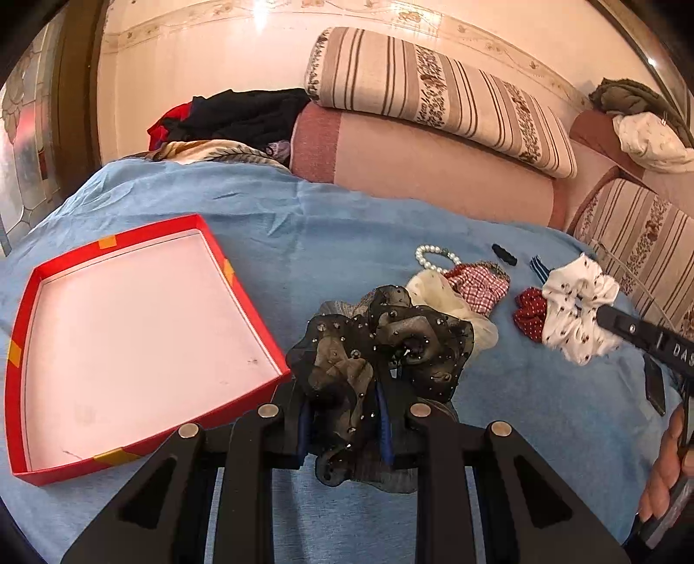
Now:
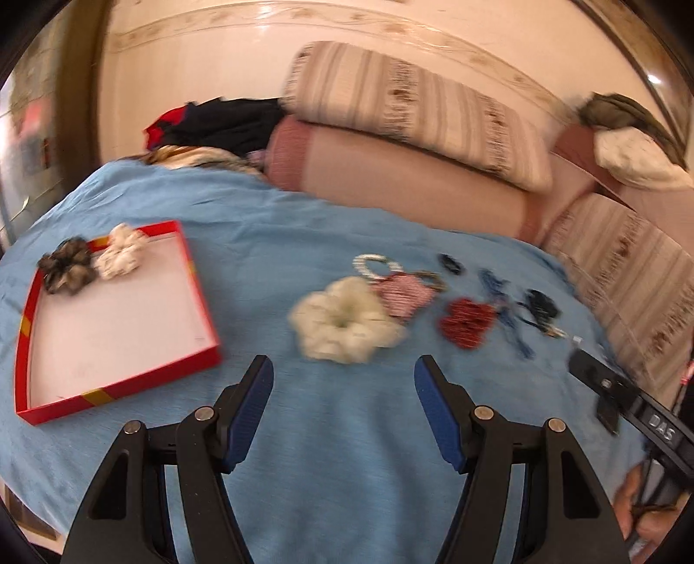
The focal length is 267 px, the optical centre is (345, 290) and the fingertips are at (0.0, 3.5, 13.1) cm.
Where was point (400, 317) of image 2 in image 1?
[481, 313]
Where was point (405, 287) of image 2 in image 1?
[477, 279]
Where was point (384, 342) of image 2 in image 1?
[483, 343]
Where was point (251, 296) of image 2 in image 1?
[306, 299]
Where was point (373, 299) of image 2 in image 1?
[453, 294]
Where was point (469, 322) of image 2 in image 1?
[542, 314]
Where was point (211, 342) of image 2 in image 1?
[274, 367]
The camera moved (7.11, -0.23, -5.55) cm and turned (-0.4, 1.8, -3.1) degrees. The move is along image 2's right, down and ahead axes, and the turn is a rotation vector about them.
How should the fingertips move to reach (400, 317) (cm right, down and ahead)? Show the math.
Match in image 1: (481, 313)
Lens distortion: too large to triangulate
Depth ≈ 32.6 cm
Right of the camera = (x − centre x) × depth ÷ focal length = (400 − 345) × 32.6 ÷ 267 = 6.7 cm
Down from the camera = (y − centre y) × depth ÷ focal length = (317 − 290) × 32.6 ÷ 267 = 3.3 cm
From the fingertips = (right, down, depth) − fingertips = (6.7, 3.3, 32.6) − (0.0, 3.5, 13.1) = (6.7, -0.2, 19.5) cm
Would the fingertips close on that exact spot? no
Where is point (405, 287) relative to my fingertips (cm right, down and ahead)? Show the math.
Match in image 1: (477, 279)
Lens distortion: too large to triangulate
Depth ≈ 35.2 cm
Right of the camera ≈ 8.1 cm
Down from the camera ≈ -0.4 cm
From the fingertips = (right, down, depth) − fingertips = (8.1, -0.4, 35.2) − (0.0, 3.5, 13.1) = (8.1, -3.9, 22.1) cm
Would the fingertips close on that exact spot? no
